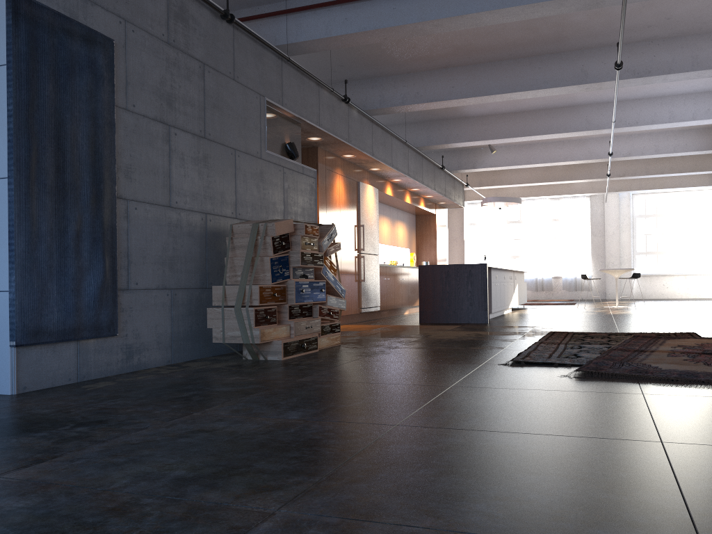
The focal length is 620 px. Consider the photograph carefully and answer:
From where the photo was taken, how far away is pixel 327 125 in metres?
8.30

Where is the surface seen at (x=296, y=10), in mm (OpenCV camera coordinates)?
(-979, -3080, 7014)

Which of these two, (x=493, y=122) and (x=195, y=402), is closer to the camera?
(x=195, y=402)

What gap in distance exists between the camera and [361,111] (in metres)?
9.28

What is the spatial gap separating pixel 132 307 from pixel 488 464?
352 cm

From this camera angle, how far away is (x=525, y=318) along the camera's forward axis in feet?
36.6

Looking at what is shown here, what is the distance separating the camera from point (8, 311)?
3.80 metres

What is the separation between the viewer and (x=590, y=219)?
73.6 feet

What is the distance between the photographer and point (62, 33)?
4161 millimetres

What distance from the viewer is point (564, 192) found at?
2000 centimetres

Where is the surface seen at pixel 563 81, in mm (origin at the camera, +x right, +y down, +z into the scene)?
(2622, -2878, 8914)

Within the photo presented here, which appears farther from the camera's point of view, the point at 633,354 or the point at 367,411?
the point at 633,354

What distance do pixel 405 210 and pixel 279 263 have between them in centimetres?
949

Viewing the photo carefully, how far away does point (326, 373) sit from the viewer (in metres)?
4.52

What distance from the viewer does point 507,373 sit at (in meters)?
4.34

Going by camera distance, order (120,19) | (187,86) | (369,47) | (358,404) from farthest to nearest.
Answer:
(369,47) → (187,86) → (120,19) → (358,404)

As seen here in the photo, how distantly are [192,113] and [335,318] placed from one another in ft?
8.19

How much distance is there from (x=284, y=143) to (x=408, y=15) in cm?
203

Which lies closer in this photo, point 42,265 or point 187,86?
point 42,265

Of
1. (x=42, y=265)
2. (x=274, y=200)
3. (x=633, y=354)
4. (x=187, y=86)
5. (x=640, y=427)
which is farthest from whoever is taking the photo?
(x=274, y=200)

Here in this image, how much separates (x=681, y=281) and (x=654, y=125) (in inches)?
472

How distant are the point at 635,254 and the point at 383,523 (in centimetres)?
2241

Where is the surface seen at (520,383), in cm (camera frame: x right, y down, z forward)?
(88, 65, 390)
